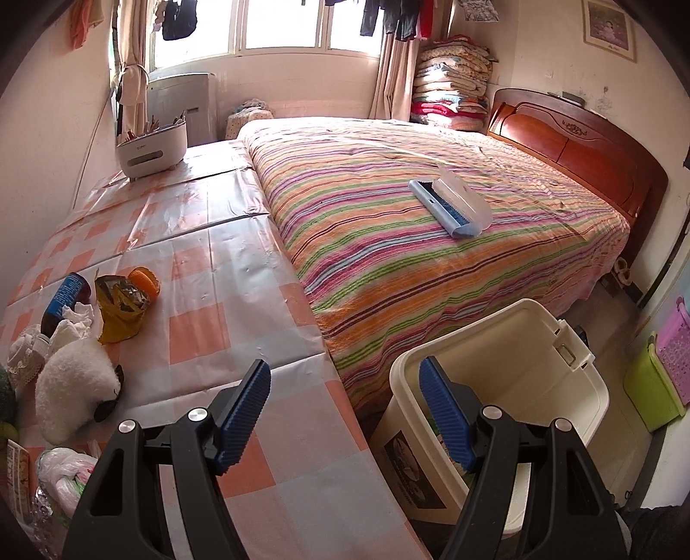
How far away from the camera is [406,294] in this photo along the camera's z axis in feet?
0.887

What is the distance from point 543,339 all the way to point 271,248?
0.338 m

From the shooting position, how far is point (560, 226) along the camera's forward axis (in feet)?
1.529

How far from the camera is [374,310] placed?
0.260m

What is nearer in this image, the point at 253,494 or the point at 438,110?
the point at 253,494

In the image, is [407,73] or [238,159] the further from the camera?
[407,73]

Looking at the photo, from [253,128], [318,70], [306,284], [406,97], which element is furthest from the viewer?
[406,97]

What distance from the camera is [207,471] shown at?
0.051m

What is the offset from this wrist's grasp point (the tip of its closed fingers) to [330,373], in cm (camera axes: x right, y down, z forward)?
(-1.1, 2.5, 5.7)

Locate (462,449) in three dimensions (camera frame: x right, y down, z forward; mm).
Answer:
(37, 49, 67)

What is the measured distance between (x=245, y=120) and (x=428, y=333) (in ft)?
7.127

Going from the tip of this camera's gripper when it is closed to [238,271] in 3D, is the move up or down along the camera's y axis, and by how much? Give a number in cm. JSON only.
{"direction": "up", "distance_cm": 5.8}

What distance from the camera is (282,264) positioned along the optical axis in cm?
27.7

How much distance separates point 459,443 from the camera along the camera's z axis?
6.9cm

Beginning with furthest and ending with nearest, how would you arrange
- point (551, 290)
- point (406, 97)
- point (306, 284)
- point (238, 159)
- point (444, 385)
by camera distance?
point (406, 97) → point (238, 159) → point (551, 290) → point (306, 284) → point (444, 385)

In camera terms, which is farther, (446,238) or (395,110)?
(395,110)

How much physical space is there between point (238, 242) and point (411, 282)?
0.680ft

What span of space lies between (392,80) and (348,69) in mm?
451

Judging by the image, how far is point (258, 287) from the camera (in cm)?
24.7

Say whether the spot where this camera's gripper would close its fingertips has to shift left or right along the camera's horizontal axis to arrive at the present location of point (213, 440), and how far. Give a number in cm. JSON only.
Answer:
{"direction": "left", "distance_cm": 4.0}

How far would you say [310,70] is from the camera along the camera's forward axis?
1.851m

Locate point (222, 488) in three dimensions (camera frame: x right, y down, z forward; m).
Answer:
(-0.076, 0.121, 0.117)

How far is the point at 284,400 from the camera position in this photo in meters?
0.168

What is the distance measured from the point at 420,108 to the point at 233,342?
2782 mm

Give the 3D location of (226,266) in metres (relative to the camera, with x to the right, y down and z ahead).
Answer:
(-0.129, -0.029, 0.268)

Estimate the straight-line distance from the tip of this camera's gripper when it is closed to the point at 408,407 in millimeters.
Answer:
67

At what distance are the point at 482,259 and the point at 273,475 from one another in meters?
0.334
